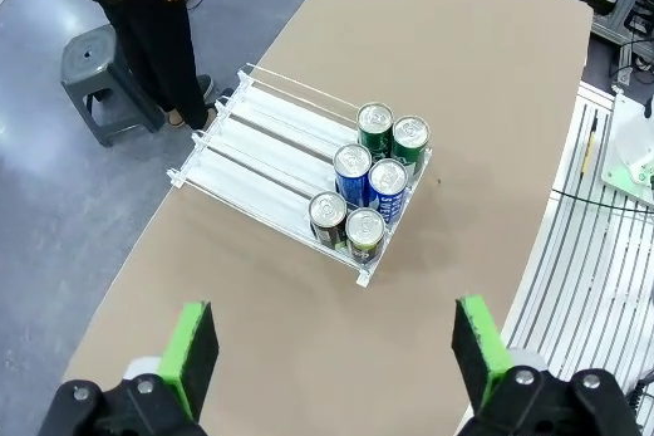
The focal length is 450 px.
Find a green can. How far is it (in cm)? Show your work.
Position in the image: (374, 119)
Endpoints: (359, 131), (391, 131)
Size in the image = 391 - 359 = 32 px
Actual size ≈ 4.4 cm
Depth = focal length × actual size / size in the image = 450 × 4.4 / 32 = 61.9 cm
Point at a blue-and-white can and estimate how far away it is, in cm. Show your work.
Position in the image: (388, 175)
Endpoints: (369, 191), (404, 191)
Size in the image = 404 - 369 = 35 px
Actual size ≈ 4.7 cm
Depth = focal length × actual size / size in the image = 450 × 4.7 / 35 = 60.4 cm
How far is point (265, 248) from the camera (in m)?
0.71
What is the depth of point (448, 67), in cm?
83.0
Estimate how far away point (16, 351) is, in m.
1.46
